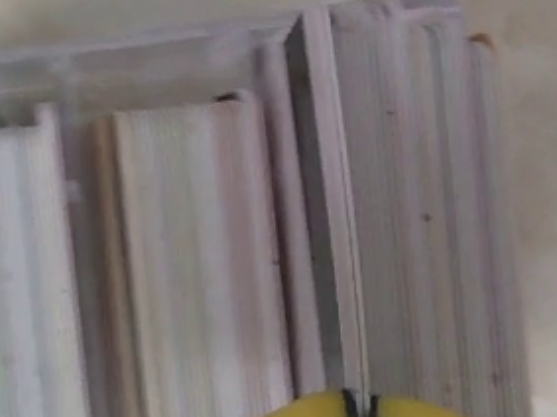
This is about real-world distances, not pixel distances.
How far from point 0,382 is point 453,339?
0.07 m

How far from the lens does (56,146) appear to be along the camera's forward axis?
0.12 meters

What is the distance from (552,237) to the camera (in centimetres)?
17.5

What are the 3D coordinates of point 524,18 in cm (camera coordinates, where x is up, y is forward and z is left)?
(4.4, 17.1, -5.7)

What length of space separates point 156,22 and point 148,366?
0.296 feet

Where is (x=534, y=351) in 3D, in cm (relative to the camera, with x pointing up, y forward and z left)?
(-3.3, 17.9, -6.0)

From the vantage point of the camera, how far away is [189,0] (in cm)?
18.1

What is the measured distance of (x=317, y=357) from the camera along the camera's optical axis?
115 millimetres

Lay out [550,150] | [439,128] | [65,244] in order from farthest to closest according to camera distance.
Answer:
[550,150] > [65,244] > [439,128]

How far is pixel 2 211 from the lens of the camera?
126 mm

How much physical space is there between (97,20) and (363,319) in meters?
0.11

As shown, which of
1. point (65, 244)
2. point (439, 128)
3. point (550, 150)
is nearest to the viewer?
point (439, 128)

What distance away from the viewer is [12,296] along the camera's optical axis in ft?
0.42

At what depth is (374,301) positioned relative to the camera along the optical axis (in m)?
0.11

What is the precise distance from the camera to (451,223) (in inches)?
4.03

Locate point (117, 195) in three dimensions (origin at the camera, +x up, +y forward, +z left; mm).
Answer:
(2, 122, 24)

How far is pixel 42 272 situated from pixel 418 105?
0.07 meters

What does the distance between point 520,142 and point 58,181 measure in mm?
103

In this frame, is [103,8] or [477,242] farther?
[103,8]

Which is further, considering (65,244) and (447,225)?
(65,244)

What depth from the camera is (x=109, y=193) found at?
12.3 centimetres

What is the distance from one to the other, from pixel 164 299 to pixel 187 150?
0.076 ft
